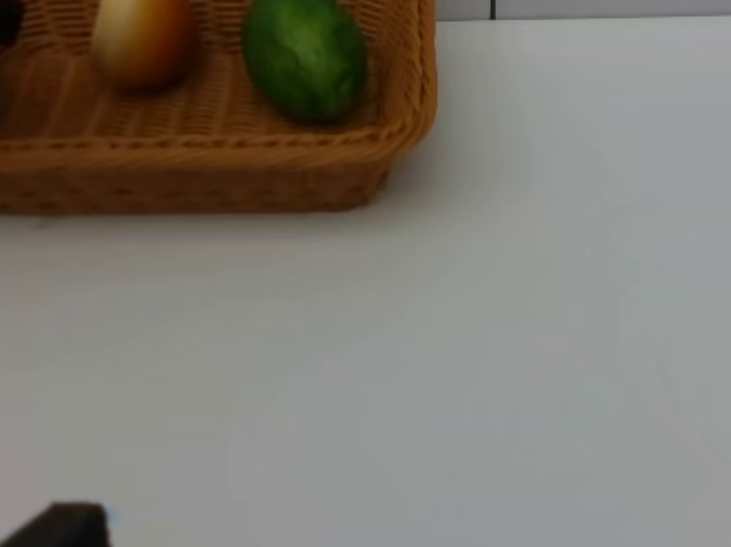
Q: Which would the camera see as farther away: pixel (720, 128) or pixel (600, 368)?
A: pixel (720, 128)
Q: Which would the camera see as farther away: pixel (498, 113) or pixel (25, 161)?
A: pixel (498, 113)
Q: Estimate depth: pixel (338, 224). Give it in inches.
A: 22
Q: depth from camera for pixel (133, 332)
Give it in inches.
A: 20
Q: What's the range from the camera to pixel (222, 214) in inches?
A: 22
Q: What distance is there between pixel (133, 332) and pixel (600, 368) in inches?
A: 9
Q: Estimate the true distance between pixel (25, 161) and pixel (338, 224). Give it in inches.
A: 6
